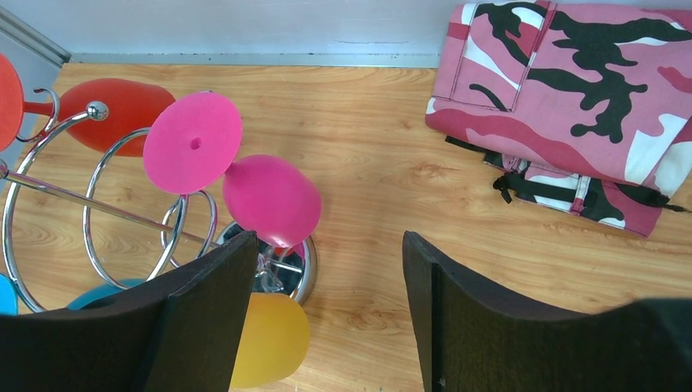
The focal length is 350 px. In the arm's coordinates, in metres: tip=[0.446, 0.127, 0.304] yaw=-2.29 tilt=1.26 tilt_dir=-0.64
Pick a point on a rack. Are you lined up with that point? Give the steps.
Rack: at (50, 188)
Where the gripper would land if it went straight down: (398, 300)
Offset right in the image ≈ -0.177 m
Offset up in the image ≈ 0.044 m
Image right, in the arm's axes = (cos(yaw), sin(yaw)) = (cos(-2.29), sin(-2.29)) = (-0.659, -0.752)
Image up, in the arm's axes = (-sin(yaw), cos(yaw)) = (0.752, -0.659)
Move = offset right × image right + offset up × image up = -0.177 × (-0.659, -0.752) + 0.044 × (0.752, -0.659) = (0.150, 0.104) m
New position = tip + move = (0.446, 0.127) + (0.150, 0.104) = (0.596, 0.231) m
Distance to move = √(0.150² + 0.104²) = 0.183 m
Lined up (within 0.02 m)? 0.183 ≥ 0.02, so no
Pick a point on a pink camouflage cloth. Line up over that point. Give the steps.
Pink camouflage cloth: at (571, 90)
Where the gripper would land if it went straight down: (398, 300)
Offset right in the image ≈ 0.191 m
Offset up in the image ≈ 0.187 m
Image right, in the arm's axes = (cos(yaw), sin(yaw)) = (cos(-2.29), sin(-2.29)) = (-0.659, -0.752)
Image up, in the arm's axes = (-sin(yaw), cos(yaw)) = (0.752, -0.659)
Move = offset right × image right + offset up × image up = 0.191 × (-0.659, -0.752) + 0.187 × (0.752, -0.659) = (0.015, -0.267) m
New position = tip + move = (0.446, 0.127) + (0.015, -0.267) = (0.461, -0.140) m
Distance to move = √(0.015² + (-0.267)²) = 0.267 m
Lined up already (within 0.02 m)? 0.267 ≥ 0.02, so no
